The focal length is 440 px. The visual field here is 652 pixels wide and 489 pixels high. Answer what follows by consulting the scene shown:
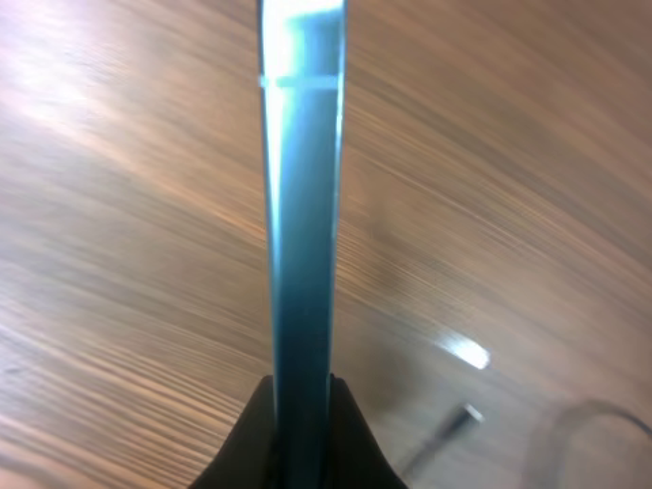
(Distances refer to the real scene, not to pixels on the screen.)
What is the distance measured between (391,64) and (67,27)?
0.24 m

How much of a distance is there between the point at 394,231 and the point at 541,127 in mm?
160

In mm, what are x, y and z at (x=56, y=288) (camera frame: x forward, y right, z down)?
(317, -201, 33)

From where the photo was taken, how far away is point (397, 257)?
1.229ft

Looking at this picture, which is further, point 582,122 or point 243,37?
point 582,122

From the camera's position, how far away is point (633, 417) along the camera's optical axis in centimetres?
45.4

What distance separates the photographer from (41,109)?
30.0 cm

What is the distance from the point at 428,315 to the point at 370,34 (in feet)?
0.78

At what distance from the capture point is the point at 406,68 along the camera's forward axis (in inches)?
14.02

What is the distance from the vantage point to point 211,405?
0.35 meters

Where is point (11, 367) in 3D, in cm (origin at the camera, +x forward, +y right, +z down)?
(31.7, -23.7, 9.3)

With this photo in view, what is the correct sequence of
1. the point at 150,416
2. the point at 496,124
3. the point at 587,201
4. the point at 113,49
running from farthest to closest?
the point at 587,201
the point at 496,124
the point at 150,416
the point at 113,49

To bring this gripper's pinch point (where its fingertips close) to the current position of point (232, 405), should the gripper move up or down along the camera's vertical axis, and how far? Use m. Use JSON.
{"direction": "down", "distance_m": 0.099}

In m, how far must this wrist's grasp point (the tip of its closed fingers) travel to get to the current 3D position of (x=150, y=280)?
0.27

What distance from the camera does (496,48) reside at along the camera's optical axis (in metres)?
0.37

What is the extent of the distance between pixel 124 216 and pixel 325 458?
0.29 metres

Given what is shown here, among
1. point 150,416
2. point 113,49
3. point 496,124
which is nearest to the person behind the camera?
point 113,49

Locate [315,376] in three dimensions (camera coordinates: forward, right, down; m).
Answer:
(0.069, -0.002, 0.021)

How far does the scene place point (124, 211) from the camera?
1.052 ft

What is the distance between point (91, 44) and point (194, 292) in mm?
194

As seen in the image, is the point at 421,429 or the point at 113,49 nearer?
the point at 113,49

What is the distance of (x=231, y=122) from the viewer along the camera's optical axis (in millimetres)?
331

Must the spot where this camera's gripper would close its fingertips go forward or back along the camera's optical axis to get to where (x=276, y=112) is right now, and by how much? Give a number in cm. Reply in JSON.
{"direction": "back", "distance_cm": 4.2}

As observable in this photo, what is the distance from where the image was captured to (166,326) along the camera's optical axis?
33.9 centimetres

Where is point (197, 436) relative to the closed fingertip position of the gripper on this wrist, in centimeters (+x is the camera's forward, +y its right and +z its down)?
(26.1, -10.0, 12.4)

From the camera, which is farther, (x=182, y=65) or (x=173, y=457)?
(x=173, y=457)

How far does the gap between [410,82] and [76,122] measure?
25.6cm
